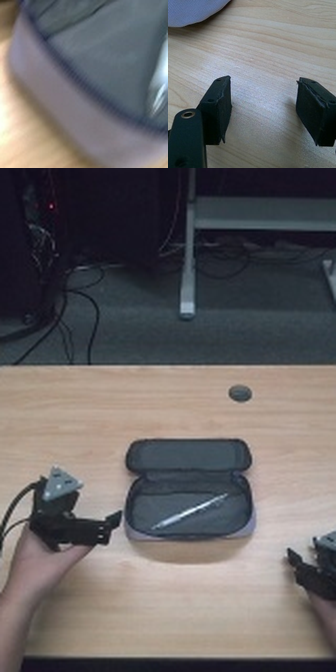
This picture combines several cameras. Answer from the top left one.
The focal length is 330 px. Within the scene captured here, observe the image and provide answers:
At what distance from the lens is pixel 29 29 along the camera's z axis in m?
0.16

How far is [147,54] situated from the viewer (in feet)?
0.71

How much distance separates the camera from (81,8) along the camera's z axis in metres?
0.22

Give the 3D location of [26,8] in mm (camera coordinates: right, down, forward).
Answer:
(-30, -40, 167)

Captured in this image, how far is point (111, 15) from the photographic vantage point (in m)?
0.22

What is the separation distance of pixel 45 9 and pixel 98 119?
0.09 m

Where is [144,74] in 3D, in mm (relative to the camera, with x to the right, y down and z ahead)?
(34, -6, 206)

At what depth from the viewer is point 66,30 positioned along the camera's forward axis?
209mm

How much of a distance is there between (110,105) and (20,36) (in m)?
0.06

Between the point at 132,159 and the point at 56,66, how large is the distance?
55mm

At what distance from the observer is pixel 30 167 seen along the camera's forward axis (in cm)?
16.4

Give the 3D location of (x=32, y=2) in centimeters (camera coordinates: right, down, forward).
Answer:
(-3.0, -4.9, 19.0)

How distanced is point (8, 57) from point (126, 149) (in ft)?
0.27

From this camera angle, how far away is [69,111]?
0.16m

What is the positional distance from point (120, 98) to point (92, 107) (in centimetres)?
5.0

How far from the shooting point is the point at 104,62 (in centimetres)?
20.2

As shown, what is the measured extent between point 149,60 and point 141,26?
0.03 metres

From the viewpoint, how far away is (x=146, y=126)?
139 mm
